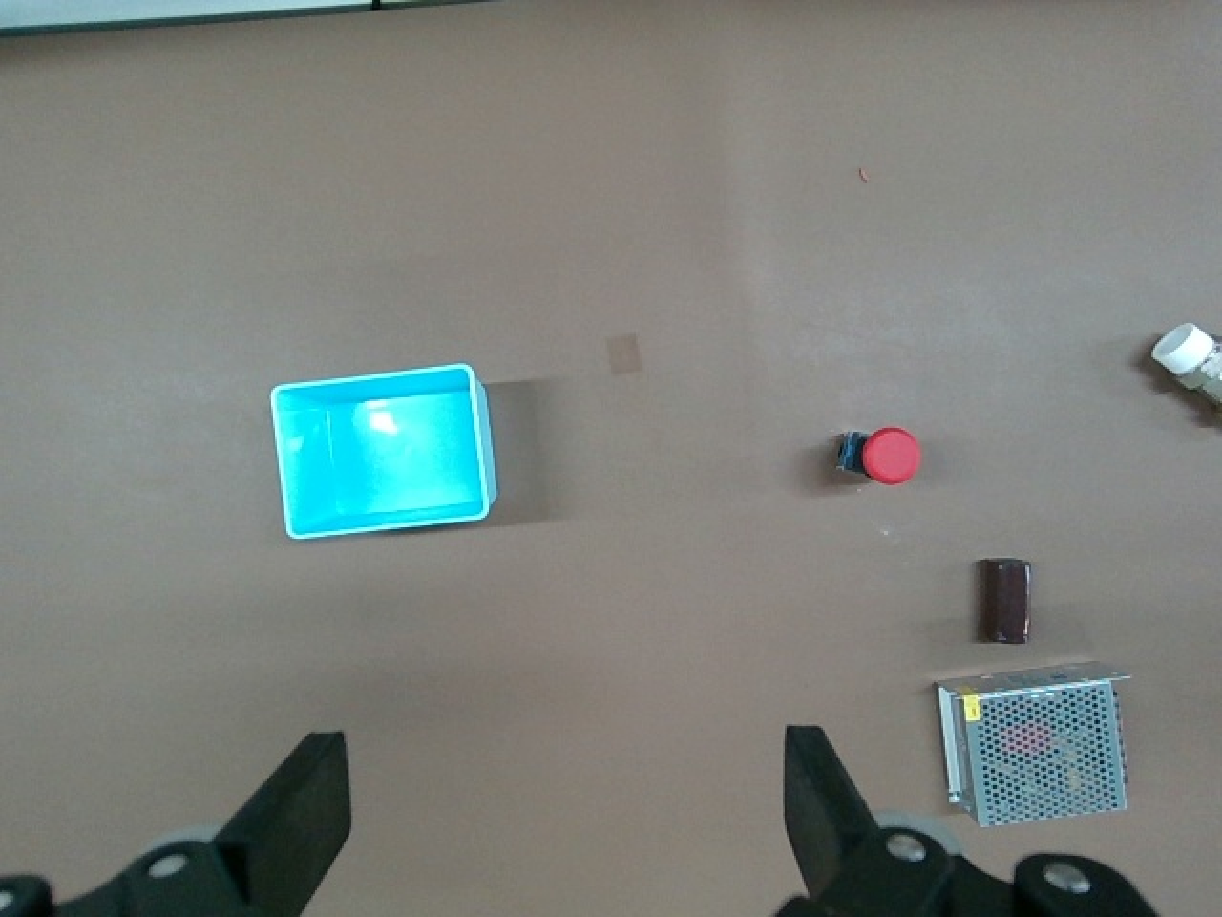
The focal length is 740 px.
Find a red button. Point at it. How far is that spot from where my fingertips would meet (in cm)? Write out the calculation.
Where the fingertips would meet: at (570, 746), depth ≈ 16.4 cm
Red button: at (892, 449), depth ≈ 50.2 cm
Ahead = object depth − fingertip depth = 50.2 − 16.4 = 33.8 cm
Right of the fingertips ≈ 19.8 cm
Down from the fingertips ≈ -7.4 cm
Distance = √(ahead² + right² + down²) = √(33.8² + 19.8² + (-7.4)²) = 39.9 cm
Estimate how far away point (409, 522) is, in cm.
52.8
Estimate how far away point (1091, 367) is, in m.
0.567
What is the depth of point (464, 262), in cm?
57.8
